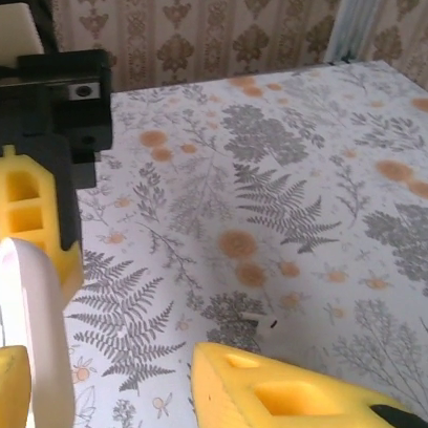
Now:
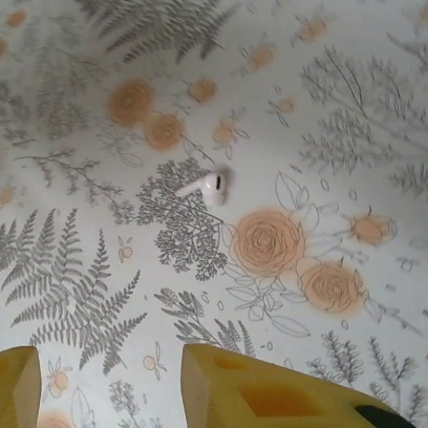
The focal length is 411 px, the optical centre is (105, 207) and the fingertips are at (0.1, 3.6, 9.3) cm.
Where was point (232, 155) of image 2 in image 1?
[288, 317]
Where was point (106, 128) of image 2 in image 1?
[212, 247]
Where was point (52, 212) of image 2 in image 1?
[144, 269]
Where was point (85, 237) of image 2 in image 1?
[158, 298]
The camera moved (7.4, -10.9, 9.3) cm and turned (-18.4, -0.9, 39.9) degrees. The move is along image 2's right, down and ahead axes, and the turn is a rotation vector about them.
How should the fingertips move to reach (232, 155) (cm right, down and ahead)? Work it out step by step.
Match in image 1: (288, 317)
Lens distortion: small
Without the rotation = (288, 317) rotated by (18.4, 0.9, -39.9) degrees = (282, 45)
Parallax in y = 45 - 155 = -110 px
Pixels from centre = 45 - 207 = -162 px
Depth = (focal length * move down - pixels from centre * move ahead) / parallax = (411 * (-10.9) - (-162) * 9.3) / (-110) = (-4479.9 - (-1506.6)) / (-110) = -2973.3 / (-110) = 27.0 cm
Right of the camera = (x - centre x) * depth / focal length = (232 - 105) * 27.0 / 411 = 8.3 cm
Down from the camera = (y - centre y) * depth / focal length = (155 - 207) * 27.0 / 411 = -3.4 cm
From the fingertips = (right, down, depth) - fingertips = (8.3, -3.4, 27.0) - (0.1, 3.6, 9.3) = (8.2, -7.0, 17.7) cm
Between the fingers? no
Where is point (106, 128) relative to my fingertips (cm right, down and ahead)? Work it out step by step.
Match in image 1: (212, 247)
Lens distortion: small
Without the rotation = (212, 247) rotated by (18.4, 0.9, -39.9) degrees = (179, 38)
Parallax in y = 38 - 128 = -90 px
Pixels from centre = 38 - 207 = -169 px
Depth = (focal length * move down - pixels from centre * move ahead) / parallax = (411 * (-10.9) - (-169) * 9.3) / (-90) = (-4479.9 - (-1571.7)) / (-90) = -2908.2 / (-90) = 32.3 cm
Right of the camera = (x - centre x) * depth / focal length = (106 - 105) * 32.3 / 411 = 0.1 cm
Down from the camera = (y - centre y) * depth / focal length = (128 - 207) * 32.3 / 411 = -6.2 cm
From the fingertips = (right, down, depth) - fingertips = (0.1, -6.2, 32.3) - (0.1, 3.6, 9.3) = (0.0, -9.8, 23.0) cm
Between the fingers? no
